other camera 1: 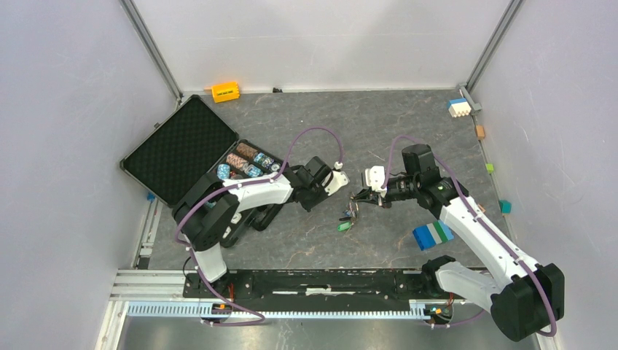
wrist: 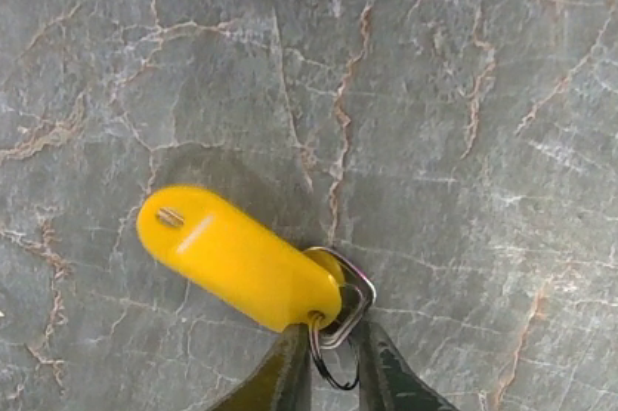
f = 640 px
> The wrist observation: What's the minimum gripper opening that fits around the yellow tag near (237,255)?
1.8 cm
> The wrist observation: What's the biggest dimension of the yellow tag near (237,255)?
4.9 cm
